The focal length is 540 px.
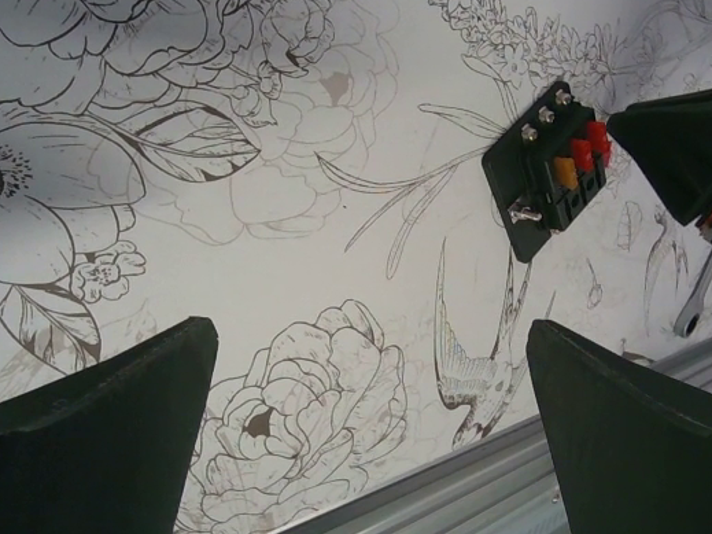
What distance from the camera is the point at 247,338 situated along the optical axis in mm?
231

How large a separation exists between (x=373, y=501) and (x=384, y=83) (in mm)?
247

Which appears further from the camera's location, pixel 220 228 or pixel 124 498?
pixel 220 228

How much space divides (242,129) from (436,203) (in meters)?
0.11

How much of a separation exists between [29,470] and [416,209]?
0.21 m

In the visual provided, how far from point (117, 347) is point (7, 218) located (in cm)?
5.9

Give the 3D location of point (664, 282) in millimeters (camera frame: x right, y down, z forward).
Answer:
(284, 14, 481)

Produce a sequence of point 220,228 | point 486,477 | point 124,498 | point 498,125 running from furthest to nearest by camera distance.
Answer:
point 486,477 → point 498,125 → point 220,228 → point 124,498

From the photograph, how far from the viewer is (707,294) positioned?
56.6 centimetres

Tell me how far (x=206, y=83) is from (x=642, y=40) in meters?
0.28

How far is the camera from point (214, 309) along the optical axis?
8.53 inches

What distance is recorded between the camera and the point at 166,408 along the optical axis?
0.12 metres

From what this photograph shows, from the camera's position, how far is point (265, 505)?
275mm

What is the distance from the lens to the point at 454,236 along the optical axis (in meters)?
0.29

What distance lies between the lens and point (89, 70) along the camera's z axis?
0.532 ft

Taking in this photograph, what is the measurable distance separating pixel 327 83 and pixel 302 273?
80 millimetres

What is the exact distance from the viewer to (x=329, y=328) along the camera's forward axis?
0.26 m

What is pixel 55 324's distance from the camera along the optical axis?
0.18 metres

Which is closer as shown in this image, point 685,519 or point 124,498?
point 685,519

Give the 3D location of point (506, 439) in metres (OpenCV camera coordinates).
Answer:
(0.115, 0.132, 0.406)

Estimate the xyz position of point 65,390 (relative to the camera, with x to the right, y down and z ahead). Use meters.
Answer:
(-0.050, 0.021, 0.095)

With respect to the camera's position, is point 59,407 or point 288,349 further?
point 288,349

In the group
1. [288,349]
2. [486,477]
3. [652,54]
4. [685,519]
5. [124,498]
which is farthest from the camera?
[486,477]
